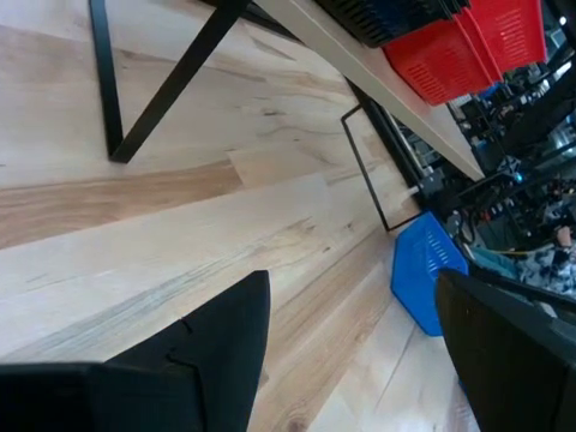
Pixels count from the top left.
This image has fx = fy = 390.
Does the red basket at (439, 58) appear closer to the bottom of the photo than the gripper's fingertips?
No.
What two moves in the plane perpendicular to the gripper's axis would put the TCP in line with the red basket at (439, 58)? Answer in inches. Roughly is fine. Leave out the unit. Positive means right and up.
(+3, +3)
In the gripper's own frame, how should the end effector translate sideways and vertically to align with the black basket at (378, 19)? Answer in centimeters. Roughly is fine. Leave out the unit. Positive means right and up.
(+3, +9)
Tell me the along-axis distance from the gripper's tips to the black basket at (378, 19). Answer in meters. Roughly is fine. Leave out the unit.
0.17
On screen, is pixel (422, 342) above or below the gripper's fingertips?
Below.
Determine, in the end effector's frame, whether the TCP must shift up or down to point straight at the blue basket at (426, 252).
down
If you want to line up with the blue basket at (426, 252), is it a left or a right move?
right
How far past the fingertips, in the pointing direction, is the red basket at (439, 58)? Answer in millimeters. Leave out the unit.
230
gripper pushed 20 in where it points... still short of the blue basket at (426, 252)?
No.
